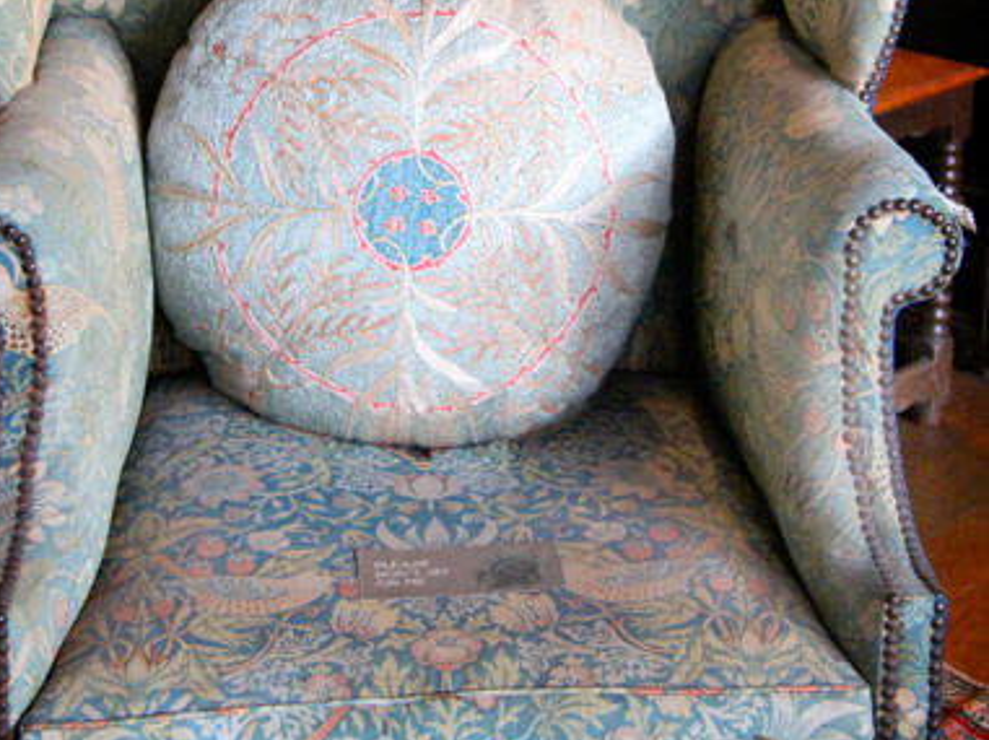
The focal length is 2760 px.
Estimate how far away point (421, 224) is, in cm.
215.9
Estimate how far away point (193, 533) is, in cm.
204.8
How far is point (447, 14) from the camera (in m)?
2.198
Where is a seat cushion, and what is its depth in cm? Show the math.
Location: (455, 668)
Opposite edges: (73, 629), (813, 614)
Size in the image = sqrt((813 - 73)^2 + (629 - 614)^2) = 740 px
True size ≈ 52.4 cm
Depth = focal length * true size / size in the image = 2760 * 52.4 / 740 = 195.4 cm
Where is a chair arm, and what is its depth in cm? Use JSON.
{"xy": [42, 362], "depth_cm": 195.5}
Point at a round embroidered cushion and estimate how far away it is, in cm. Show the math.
Location: (408, 188)
Opposite edges: (159, 286), (658, 89)
Size in the image = sqrt((658 - 159)^2 + (286 - 89)^2) = 536 px
True size ≈ 42.5 cm
Depth = focal length * true size / size in the image = 2760 * 42.5 / 536 = 218.8 cm
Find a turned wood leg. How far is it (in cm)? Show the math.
Location: (943, 299)
Opposite edges: (933, 424), (953, 133)
Size in the image = sqrt((953 - 933)^2 + (424 - 133)^2) = 292 px
True size ≈ 31.3 cm
Depth = focal length * true size / size in the image = 2760 * 31.3 / 292 = 295.8 cm
